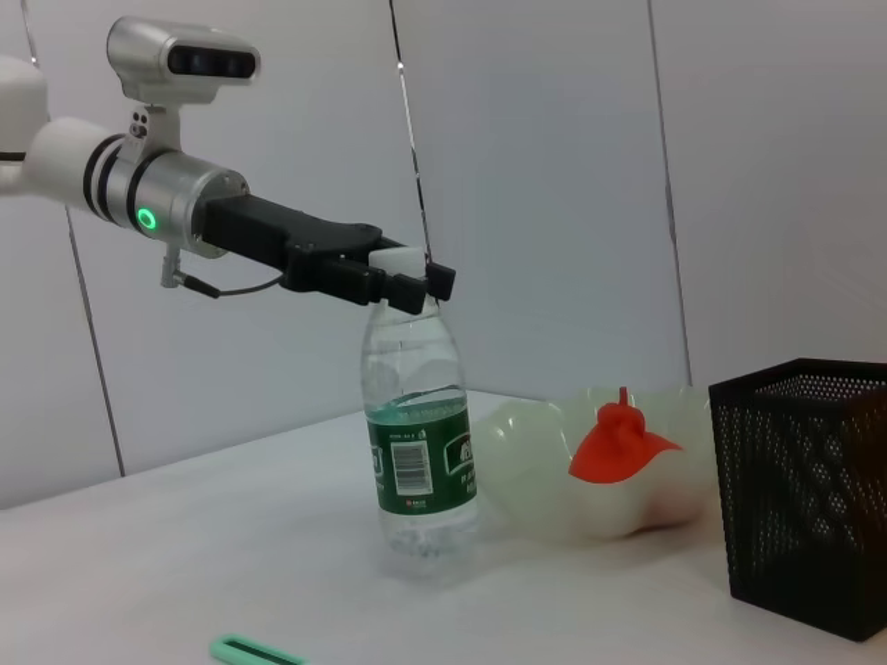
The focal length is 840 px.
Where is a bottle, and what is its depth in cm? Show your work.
Location: (410, 373)
Opposite edges: (371, 441), (469, 431)
Apparent size = sqrt((469 - 371)^2 + (441 - 431)^2) = 99 px
Physical size ≈ 5.6 cm
Depth = focal length * physical size / apparent size = 840 * 5.6 / 99 = 47.5 cm
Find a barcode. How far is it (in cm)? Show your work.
Location: (408, 456)
Opposite edges: (408, 443), (415, 495)
Apparent size = sqrt((415 - 408)^2 + (495 - 443)^2) = 52 px
Physical size ≈ 3.0 cm
Depth = focal length * physical size / apparent size = 840 * 3.0 / 52 = 48.5 cm
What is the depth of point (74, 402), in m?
0.85
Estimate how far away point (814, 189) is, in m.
0.61
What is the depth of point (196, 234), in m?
0.49
